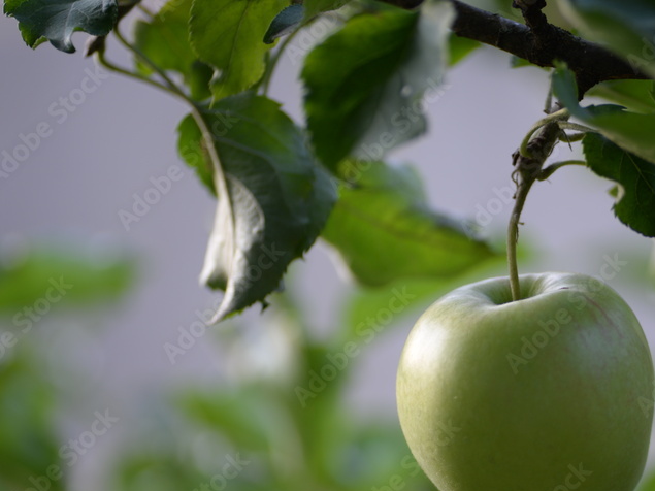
grip width for the green leaf at <257, 197> (centimetres):
3.4
the apple stem at <526, 179> span (centimetres):
4.9
the green leaf at <257, 197> depth (from camera) (centimetres):
38.3
the apple stem at <526, 179> distance to camera (centimetres):
35.5
line length the apple stem at <526, 179> to the green leaf at <257, 197> (centimetres):
8.0
